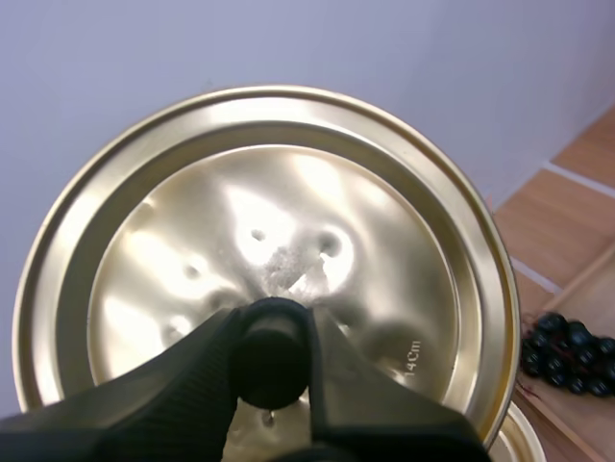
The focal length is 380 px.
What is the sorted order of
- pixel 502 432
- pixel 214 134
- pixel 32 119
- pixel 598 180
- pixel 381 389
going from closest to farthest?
pixel 381 389, pixel 214 134, pixel 32 119, pixel 502 432, pixel 598 180

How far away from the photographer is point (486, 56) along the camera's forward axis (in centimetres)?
38.1

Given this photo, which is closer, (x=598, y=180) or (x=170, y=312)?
(x=170, y=312)

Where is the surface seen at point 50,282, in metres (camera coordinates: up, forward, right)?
(-0.020, 0.139, -0.099)

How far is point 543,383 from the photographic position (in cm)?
40.7

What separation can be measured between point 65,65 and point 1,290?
0.158 m

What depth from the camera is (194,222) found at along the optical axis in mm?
148

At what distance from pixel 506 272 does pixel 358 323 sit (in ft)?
0.198

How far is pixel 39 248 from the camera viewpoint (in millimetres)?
138

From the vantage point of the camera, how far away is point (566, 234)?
1.638 ft

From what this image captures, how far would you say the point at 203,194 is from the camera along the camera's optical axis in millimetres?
148

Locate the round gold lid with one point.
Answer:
[384,211]

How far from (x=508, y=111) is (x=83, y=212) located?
472 millimetres

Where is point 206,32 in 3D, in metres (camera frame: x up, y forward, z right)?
(0.124, 0.232, -0.068)

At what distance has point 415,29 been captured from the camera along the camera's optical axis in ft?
1.036

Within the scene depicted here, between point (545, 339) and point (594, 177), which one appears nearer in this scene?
point (545, 339)

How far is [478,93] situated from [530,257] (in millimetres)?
239

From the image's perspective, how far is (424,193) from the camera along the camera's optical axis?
14.6 centimetres
